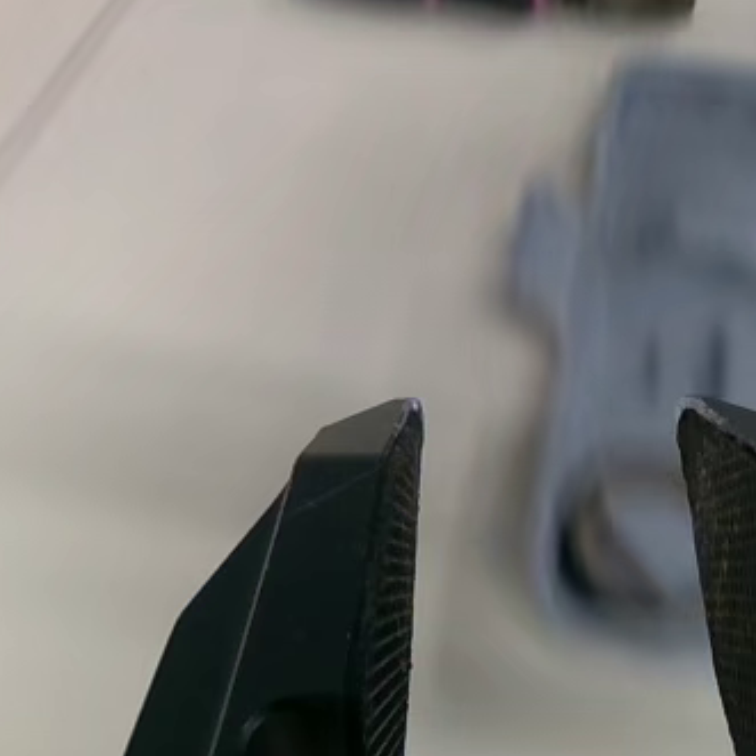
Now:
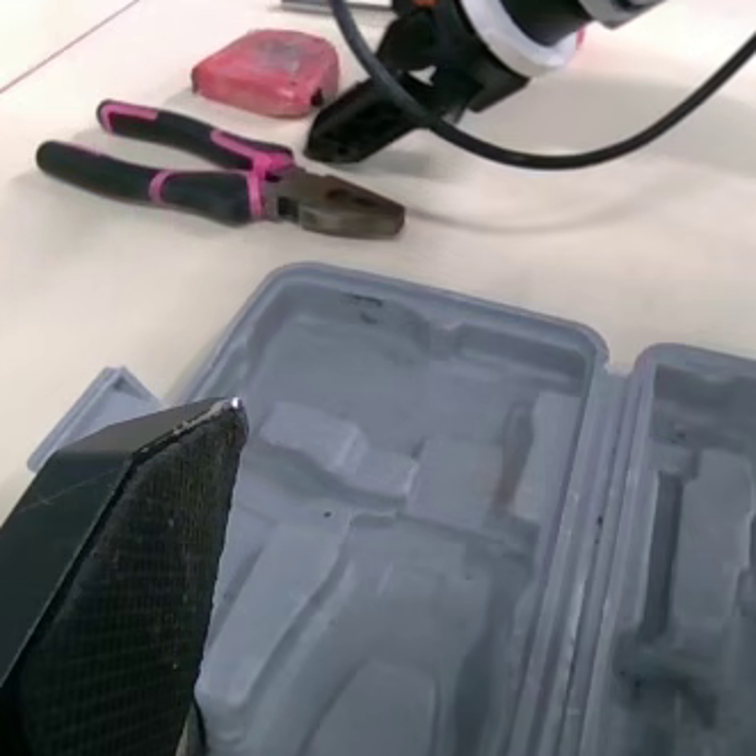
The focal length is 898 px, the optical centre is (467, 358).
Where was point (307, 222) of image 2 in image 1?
[597, 9]
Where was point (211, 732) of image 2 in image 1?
hidden
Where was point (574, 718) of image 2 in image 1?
out of view
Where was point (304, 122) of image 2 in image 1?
out of view
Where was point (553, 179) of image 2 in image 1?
out of view
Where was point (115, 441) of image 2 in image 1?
on the gripper
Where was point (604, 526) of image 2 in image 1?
out of view
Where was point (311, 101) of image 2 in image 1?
out of view
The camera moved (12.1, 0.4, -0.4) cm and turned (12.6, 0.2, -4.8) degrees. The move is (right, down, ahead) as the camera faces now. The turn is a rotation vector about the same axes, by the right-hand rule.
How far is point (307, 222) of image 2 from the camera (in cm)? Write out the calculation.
In image 1: (597, 9)
Lens distortion: small
Without the rotation = (597, 9) rotated by (-12.6, -0.2, 4.8) degrees = (606, 233)
Shift in x = 606 − 307 = 299 px
Pixels from centre = 606 − 467 = 139 px
Depth = (focal length × move right − pixels from centre × move ahead) / shift = (898 × 12.1 − 139 × (-0.4)) / 299 = (10865.8 − (-55.6)) / 299 = 10921.4 / 299 = 36.5 cm
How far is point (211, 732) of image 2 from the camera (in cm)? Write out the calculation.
In image 1: hidden, so can't triangulate
Depth by eye ≈ 20.4 cm
